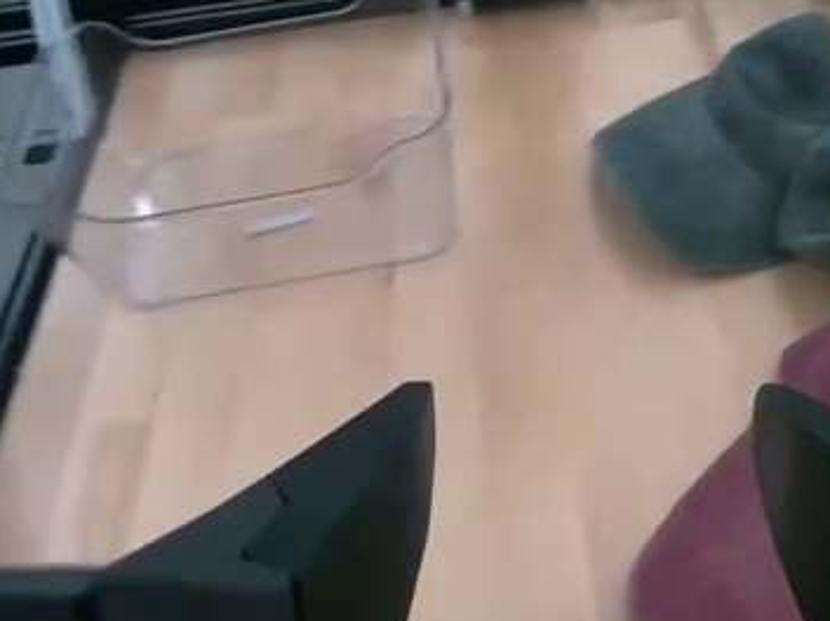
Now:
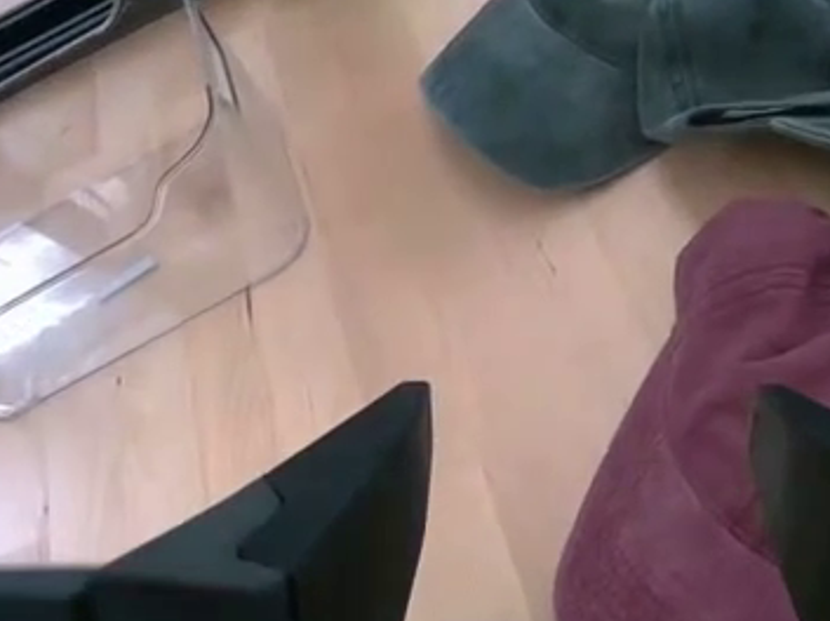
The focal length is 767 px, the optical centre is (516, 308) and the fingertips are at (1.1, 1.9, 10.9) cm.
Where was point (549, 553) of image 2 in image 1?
[622, 560]
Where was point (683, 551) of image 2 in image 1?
[758, 578]
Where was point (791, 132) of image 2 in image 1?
out of view
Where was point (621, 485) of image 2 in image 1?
[706, 518]
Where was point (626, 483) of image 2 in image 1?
[712, 517]
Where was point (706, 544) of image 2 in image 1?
[772, 572]
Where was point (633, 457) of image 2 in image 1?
[723, 499]
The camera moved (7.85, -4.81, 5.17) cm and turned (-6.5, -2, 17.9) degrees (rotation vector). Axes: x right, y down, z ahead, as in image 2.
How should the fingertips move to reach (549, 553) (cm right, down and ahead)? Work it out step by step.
Match in image 1: (622, 560)
Lens distortion: small
With the camera's turn undone = (622, 560) rotated by (6.5, 2, -17.9) degrees = (704, 422)
Parallax in x = 704 - 549 = 155 px
Pixels from centre = 704 - 516 = 188 px
Depth = (focal length · move right - pixels from centre · move ahead) / parallax = (767 · 7.85 - 188 · 5.17) / 155 = (6020.95 - 971.96) / 155 = 5048.99 / 155 = 32.6 cm
Right of the camera = (x - centre x) · depth / focal length = (549 - 516) · 32.6 / 767 = 1.4 cm
Down from the camera = (y - centre y) · depth / focal length = (553 - 308) · 32.6 / 767 = 10.4 cm
From the fingertips = (right, down, depth) - fingertips = (1.4, 10.4, 32.6) - (1.1, 1.9, 10.9) = (0.3, 8.5, 21.7) cm
Would the fingertips close on that exact spot? no
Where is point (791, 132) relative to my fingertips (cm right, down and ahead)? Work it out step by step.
Match in image 1: out of view, so can't triangulate
Depth by eye ≈ 33.4 cm
Right of the camera = (x - centre x) · depth / focal length = (791 - 516) · 33.4 / 767 = 12.0 cm
Down from the camera = (y - centre y) · depth / focal length = (132 - 308) · 33.4 / 767 = -7.7 cm
From the fingertips = (right, down, depth) - fingertips = (12.0, -7.7, 33.4) - (1.1, 1.9, 10.9) = (10.9, -9.6, 22.5) cm
Would the fingertips close on that exact spot? no
